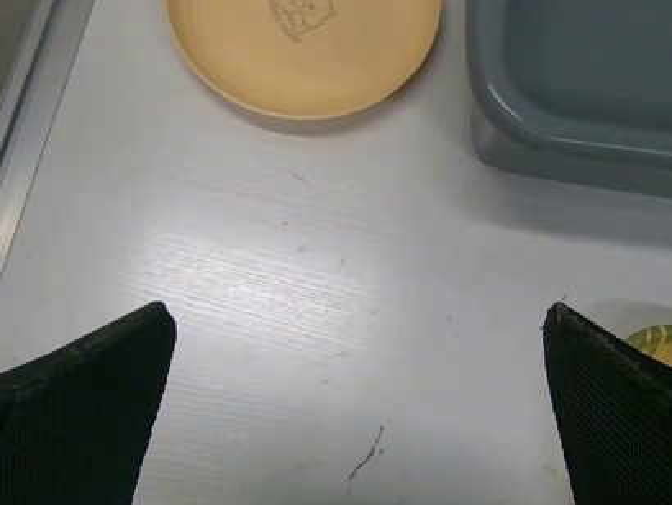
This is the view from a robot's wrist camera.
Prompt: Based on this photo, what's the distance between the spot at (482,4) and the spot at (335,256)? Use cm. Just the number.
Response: 19.4

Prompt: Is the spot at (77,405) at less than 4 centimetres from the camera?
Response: no

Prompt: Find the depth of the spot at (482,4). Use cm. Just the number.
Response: 32.3

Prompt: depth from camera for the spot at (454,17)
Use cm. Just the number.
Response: 47.6

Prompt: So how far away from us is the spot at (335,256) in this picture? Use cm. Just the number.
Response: 44.5

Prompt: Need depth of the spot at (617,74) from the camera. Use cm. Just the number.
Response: 47.1

